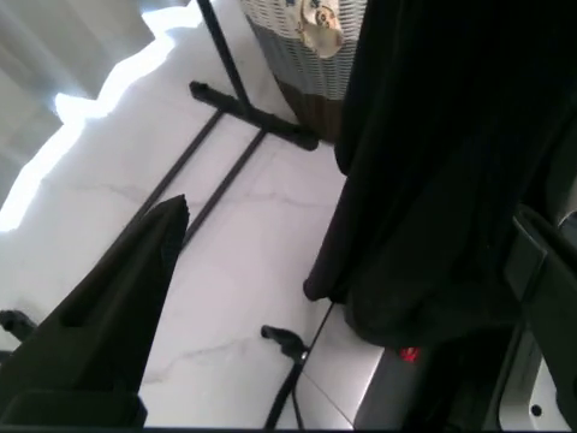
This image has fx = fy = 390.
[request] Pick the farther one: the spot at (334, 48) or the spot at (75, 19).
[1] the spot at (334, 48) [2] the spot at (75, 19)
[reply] [2]
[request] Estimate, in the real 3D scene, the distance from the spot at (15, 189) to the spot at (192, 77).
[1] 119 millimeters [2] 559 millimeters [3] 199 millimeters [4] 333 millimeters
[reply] [2]
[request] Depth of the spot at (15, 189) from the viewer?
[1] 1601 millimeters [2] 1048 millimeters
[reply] [2]
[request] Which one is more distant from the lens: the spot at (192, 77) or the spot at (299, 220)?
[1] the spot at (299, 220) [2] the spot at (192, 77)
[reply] [2]
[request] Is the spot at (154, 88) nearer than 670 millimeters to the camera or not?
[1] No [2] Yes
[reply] [1]
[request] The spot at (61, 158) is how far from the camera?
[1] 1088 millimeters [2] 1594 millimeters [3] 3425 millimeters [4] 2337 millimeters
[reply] [1]
